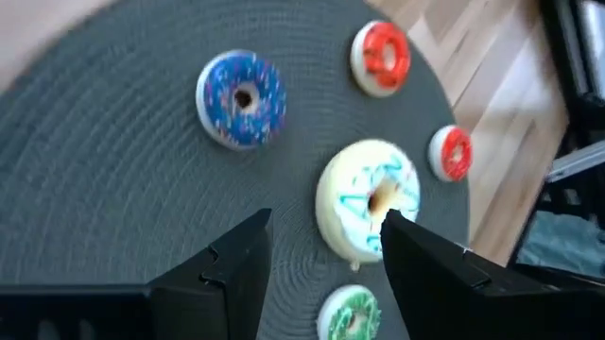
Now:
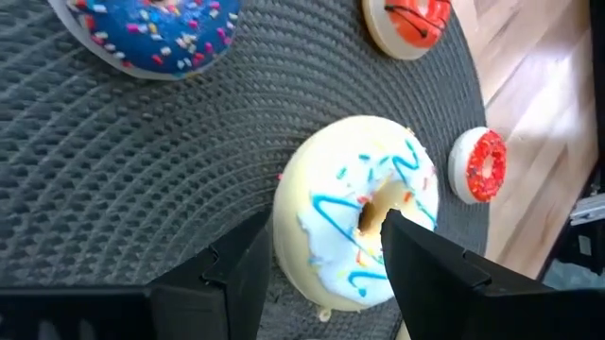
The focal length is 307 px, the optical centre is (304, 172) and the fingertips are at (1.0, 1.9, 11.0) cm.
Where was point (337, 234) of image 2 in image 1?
[357, 216]
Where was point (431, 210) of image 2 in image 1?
[414, 193]
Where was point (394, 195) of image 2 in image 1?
[388, 187]
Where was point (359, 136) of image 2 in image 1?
[362, 157]
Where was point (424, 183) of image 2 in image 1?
[407, 177]
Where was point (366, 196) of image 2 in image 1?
[371, 191]
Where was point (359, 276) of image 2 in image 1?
[373, 238]
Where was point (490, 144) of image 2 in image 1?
[456, 138]
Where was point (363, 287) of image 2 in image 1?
[376, 245]
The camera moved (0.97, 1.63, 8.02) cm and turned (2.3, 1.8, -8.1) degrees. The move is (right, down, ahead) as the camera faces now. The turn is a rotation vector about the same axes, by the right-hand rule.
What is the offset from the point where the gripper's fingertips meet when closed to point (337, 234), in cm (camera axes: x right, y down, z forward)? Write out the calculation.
Match in image 1: (357, 216)
Lens distortion: small
Without the rotation = (357, 216) rotated by (-2.3, -1.8, 8.1) degrees = (340, 235)
Parallax in x = 340 - 337 = 3 px, too small to triangulate
Estimated depth ≈ 11.2 cm
Right of the camera = (x - centre x) × depth / focal length = (337 - 304) × 11.2 / 307 = 1.2 cm
Down from the camera = (y - centre y) × depth / focal length = (234 - 172) × 11.2 / 307 = 2.3 cm
Offset = (right, down, depth) - fingertips = (1.2, 2.3, 11.2) - (1.0, 1.9, 11.0) = (0.2, 0.4, 0.2) cm
Between the fingers? yes
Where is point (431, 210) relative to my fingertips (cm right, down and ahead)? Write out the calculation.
Match in image 1: (414, 193)
Lens distortion: small
Without the rotation = (414, 193) rotated by (-2.3, -1.8, 8.1) degrees = (399, 220)
Parallax in x = 399 - 431 = -32 px
Pixels from centre = 399 - 304 = 95 px
Depth = (focal length × move right - pixels from centre × move ahead) / parallax = (307 × 0.97 - 95 × 8.02) / (-32) = (297.79 - 761.9) / (-32) = -464.11 / (-32) = 14.5 cm
Right of the camera = (x - centre x) × depth / focal length = (431 - 304) × 14.5 / 307 = 6.0 cm
Down from the camera = (y - centre y) × depth / focal length = (210 - 172) × 14.5 / 307 = 1.8 cm
Offset = (right, down, depth) - fingertips = (6.0, 1.8, 14.5) - (1.0, 1.9, 11.0) = (5.0, -0.1, 3.5) cm
Between the fingers? no
